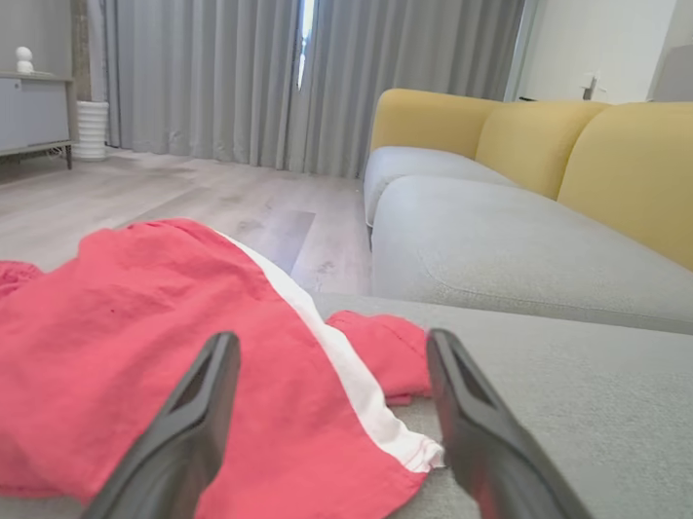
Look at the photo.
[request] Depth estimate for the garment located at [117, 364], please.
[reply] 224mm
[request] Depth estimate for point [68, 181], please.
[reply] 2439mm
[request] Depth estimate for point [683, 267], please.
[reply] 985mm
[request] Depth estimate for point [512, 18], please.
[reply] 3399mm
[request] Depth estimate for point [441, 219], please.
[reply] 990mm
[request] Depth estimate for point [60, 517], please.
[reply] 189mm
